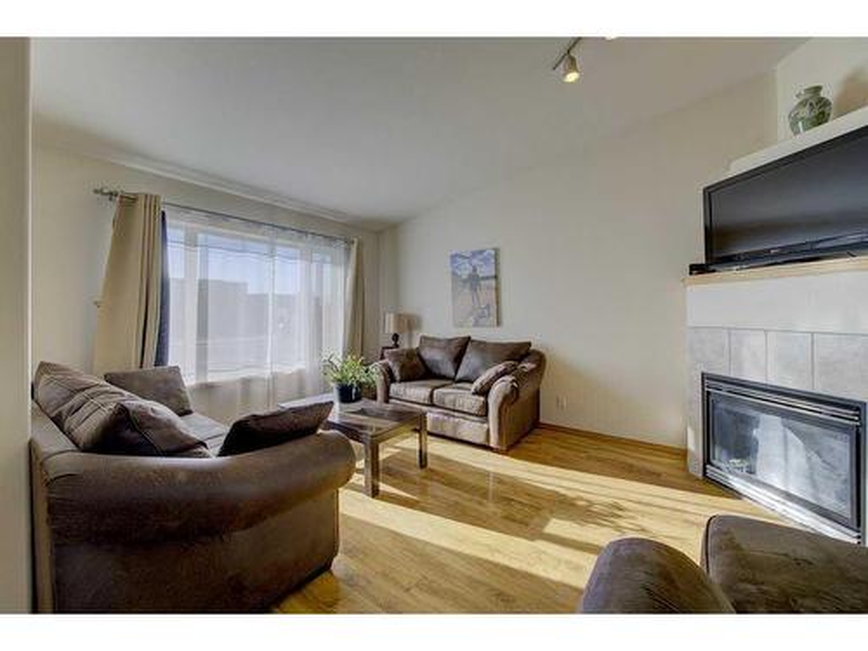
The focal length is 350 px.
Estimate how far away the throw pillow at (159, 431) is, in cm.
119.0
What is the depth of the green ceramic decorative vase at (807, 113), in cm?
203.1
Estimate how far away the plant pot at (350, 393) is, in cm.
276.4
